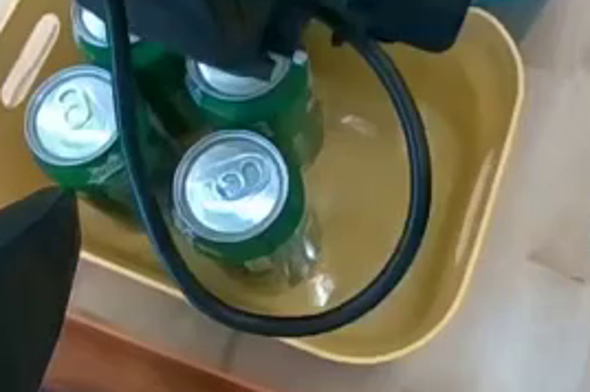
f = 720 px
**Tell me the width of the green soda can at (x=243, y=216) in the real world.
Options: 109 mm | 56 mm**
56 mm

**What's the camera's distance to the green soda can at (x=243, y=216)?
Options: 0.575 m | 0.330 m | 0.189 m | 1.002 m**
0.330 m

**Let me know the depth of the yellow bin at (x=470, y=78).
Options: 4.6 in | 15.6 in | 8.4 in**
15.6 in

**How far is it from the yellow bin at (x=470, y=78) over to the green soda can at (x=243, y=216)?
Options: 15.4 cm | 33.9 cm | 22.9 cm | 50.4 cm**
15.4 cm

